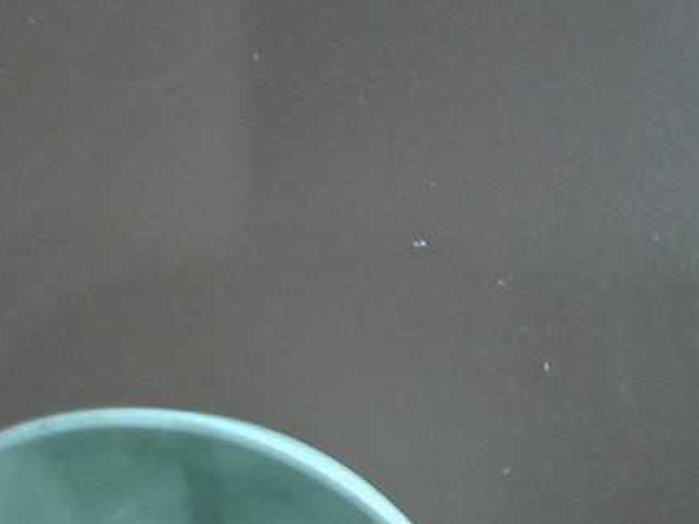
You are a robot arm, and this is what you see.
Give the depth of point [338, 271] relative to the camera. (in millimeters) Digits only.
179
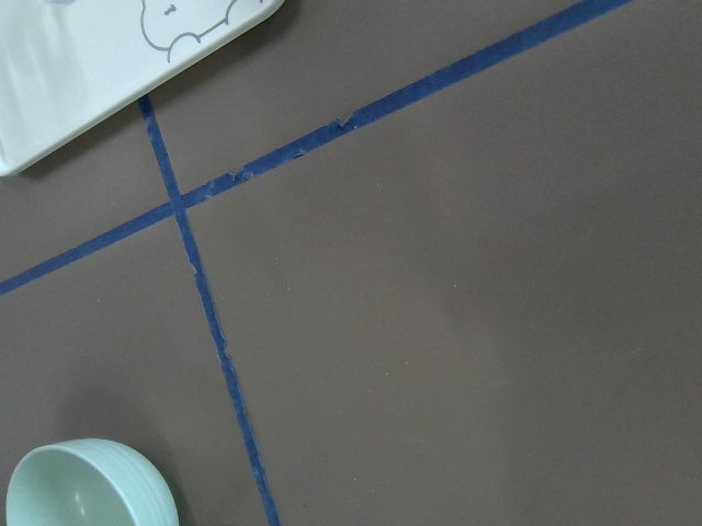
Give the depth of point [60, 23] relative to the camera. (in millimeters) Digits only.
367
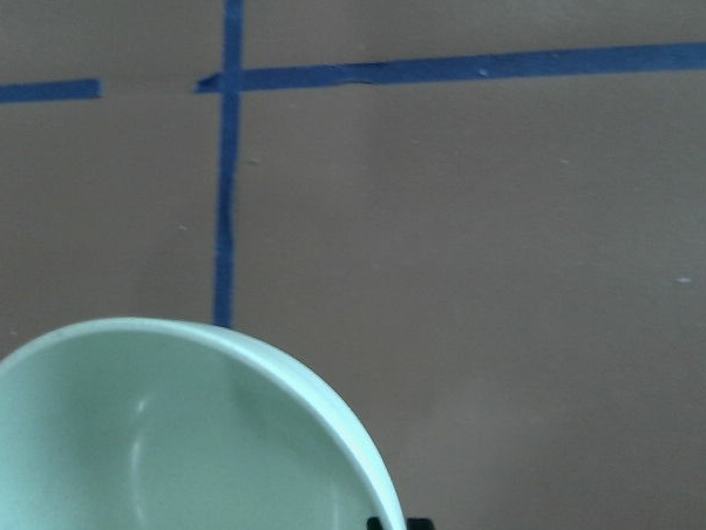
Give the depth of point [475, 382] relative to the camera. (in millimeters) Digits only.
218
